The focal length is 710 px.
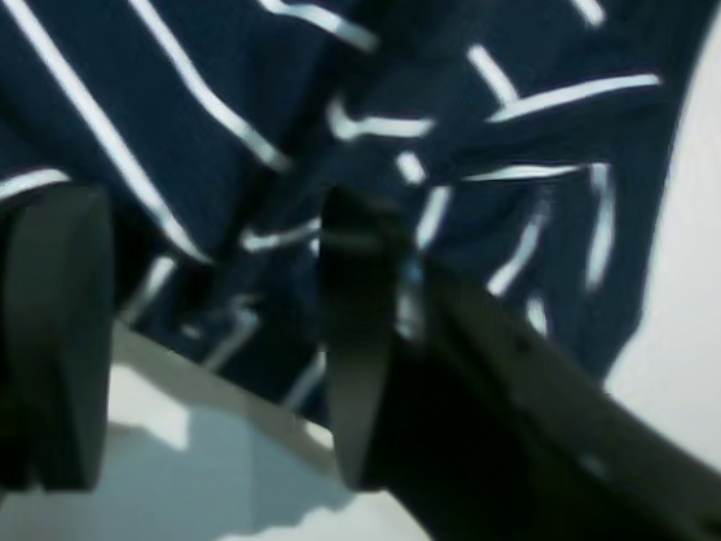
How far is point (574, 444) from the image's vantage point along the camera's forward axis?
0.215 feet

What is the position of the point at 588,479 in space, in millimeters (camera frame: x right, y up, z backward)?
(18, -17, -62)

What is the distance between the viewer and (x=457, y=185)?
177 mm

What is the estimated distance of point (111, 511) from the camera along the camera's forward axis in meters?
0.21

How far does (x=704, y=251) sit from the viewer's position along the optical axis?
0.23 metres

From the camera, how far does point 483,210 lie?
0.18 m

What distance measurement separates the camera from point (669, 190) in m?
0.22

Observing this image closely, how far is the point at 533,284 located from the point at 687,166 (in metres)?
0.07

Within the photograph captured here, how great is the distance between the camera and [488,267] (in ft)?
0.59

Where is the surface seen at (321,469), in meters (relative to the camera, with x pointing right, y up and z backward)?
(-0.013, -0.062, -0.221)

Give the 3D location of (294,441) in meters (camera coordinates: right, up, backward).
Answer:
(-0.021, -0.053, -0.216)

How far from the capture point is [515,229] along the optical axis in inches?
7.17

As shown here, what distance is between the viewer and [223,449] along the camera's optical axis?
8.33 inches
